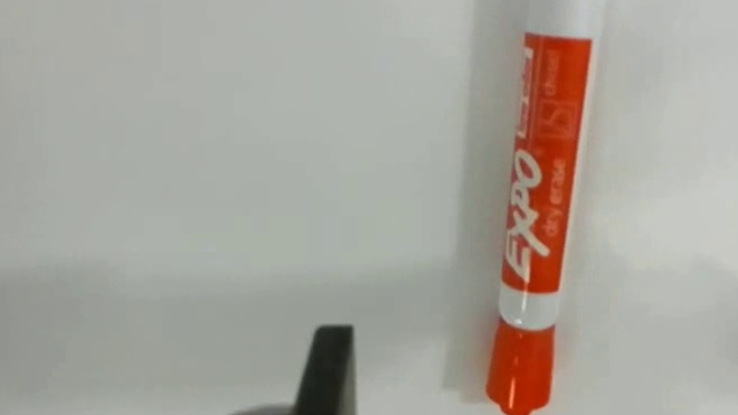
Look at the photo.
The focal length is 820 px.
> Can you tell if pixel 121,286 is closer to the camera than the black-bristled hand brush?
no black-bristled hand brush in this image
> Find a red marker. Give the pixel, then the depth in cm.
547,161, 19.4 cm
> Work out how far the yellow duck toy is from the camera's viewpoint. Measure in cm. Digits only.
not in frame
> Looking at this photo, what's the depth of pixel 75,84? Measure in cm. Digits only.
21.5
